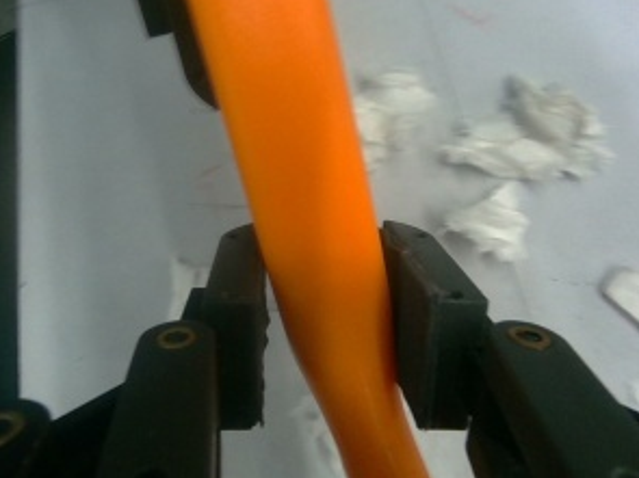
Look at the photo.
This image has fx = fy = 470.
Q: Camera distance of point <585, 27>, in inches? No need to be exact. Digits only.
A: 9
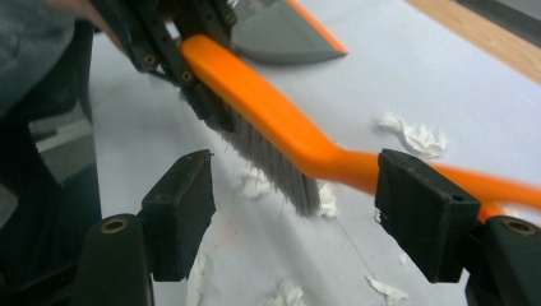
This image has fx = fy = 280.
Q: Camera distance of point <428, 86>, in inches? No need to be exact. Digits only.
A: 13
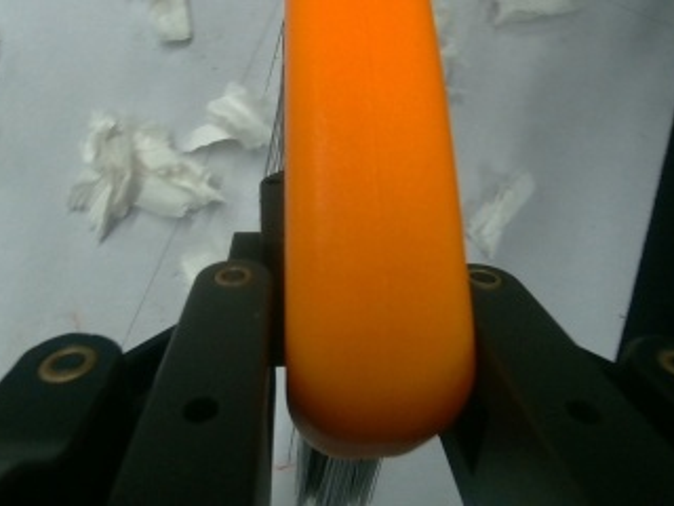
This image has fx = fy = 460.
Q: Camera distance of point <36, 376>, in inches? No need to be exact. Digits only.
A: 2
